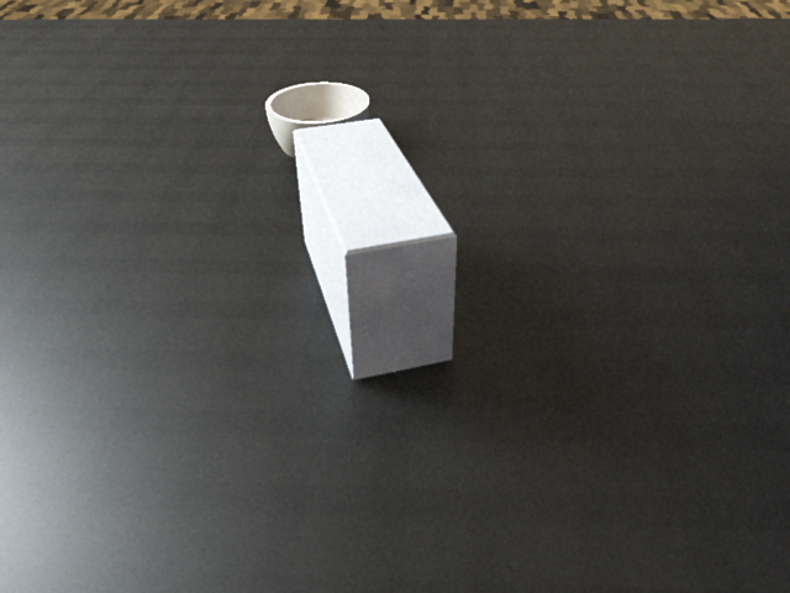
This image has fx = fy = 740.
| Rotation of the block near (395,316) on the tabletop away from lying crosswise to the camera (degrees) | 74 |
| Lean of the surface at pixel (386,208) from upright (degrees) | 90 |
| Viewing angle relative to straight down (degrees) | 53 |
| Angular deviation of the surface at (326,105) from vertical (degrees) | 14 |
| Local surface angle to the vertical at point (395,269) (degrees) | 0 |
